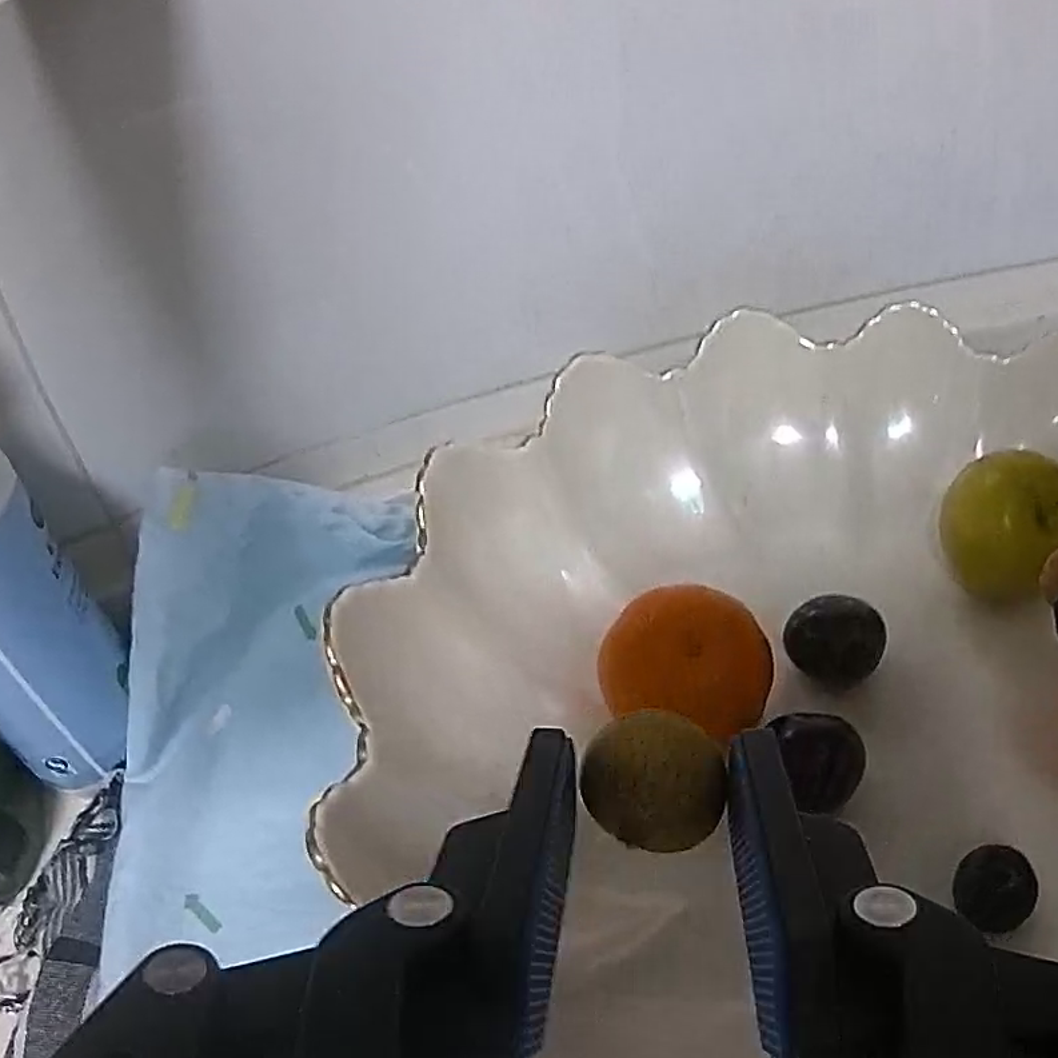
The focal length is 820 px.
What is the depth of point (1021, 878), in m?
0.172
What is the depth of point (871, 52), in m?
0.247
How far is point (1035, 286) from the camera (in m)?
0.335
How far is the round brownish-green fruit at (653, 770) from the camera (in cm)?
12.0
